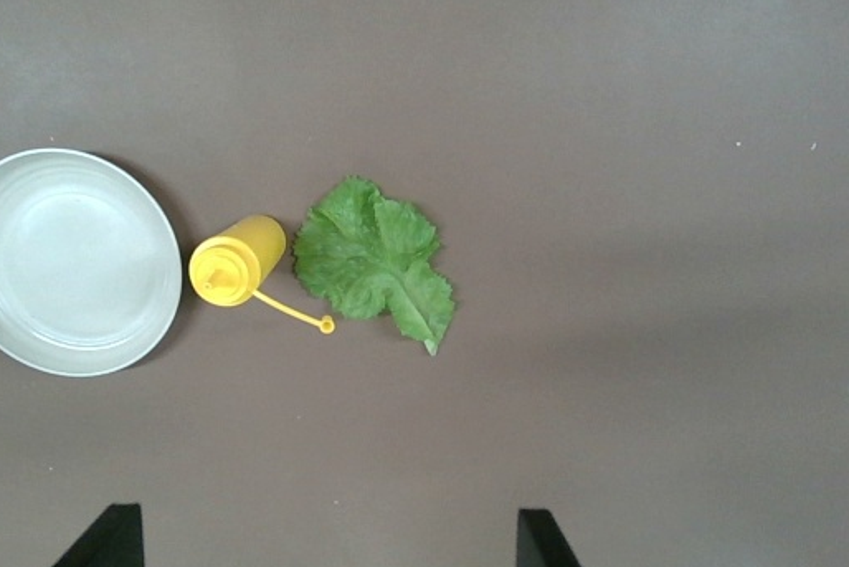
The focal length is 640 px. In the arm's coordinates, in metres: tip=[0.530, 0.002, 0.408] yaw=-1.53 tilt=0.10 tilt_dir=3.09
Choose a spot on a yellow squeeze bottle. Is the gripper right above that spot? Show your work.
Yellow squeeze bottle: pixel (232, 263)
Where the gripper would land: (364, 261)
Gap right in the picture ≈ -0.082 m
Gap up in the picture ≈ 0.022 m
Picture right, in the arm's axes = (cos(yaw), sin(yaw)) = (cos(-1.53), sin(-1.53)) = (0.041, -0.999)
Picture up, in the arm's axes = (-sin(yaw), cos(yaw)) = (0.999, 0.041)
Move = gap right × picture right + gap up × picture up = -0.082 × (0.041, -0.999) + 0.022 × (0.999, 0.041) = (0.019, 0.083) m
Goal = tip + move = (0.530, 0.002) + (0.019, 0.083) = (0.549, 0.085) m
Length of the move = √(0.019² + 0.083²) = 0.085 m
Lined up (within 0.02 m)? 0.085 ≥ 0.02, so no
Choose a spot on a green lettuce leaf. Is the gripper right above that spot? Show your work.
Green lettuce leaf: pixel (364, 245)
Where the gripper would land: (364, 261)
Gap right in the picture ≈ 0.001 m
Gap up in the picture ≈ 0.013 m
Picture right, in the arm's axes = (cos(yaw), sin(yaw)) = (cos(-1.53), sin(-1.53)) = (0.041, -0.999)
Picture up, in the arm's axes = (-sin(yaw), cos(yaw)) = (0.999, 0.041)
Move = gap right × picture right + gap up × picture up = 0.001 × (0.041, -0.999) + 0.013 × (0.999, 0.041) = (0.013, 0.000) m
Goal = tip + move = (0.530, 0.002) + (0.013, 0.000) = (0.543, 0.002) m
Length of the move = √(0.013² + 0.000²) = 0.013 m
Lined up (within 0.02 m)? 0.013 < 0.02, so yes
